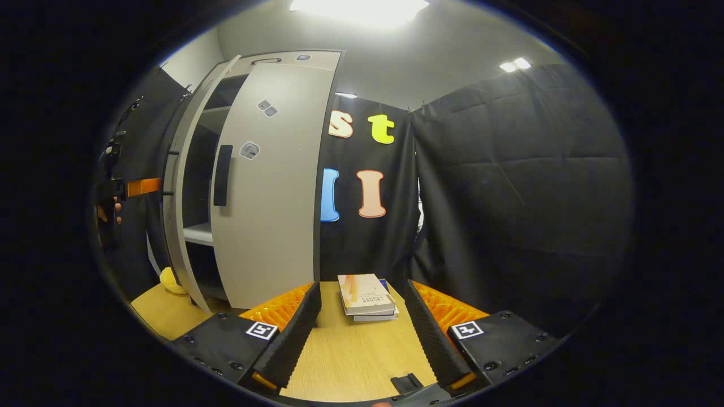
The distance between the lens and the surface at (416, 241) is 1075 millimeters.
The distance from the surface at (416, 241) to the surface at (271, 198) is 928 millimeters.
Straight-line distance, the surface at (354, 227) to the surface at (326, 238): 164 millimeters.
The distance from the camera to the surface at (271, 198) is 377 millimeters.
The distance between the camera and the surface at (326, 238) comes out to 906 millimeters.
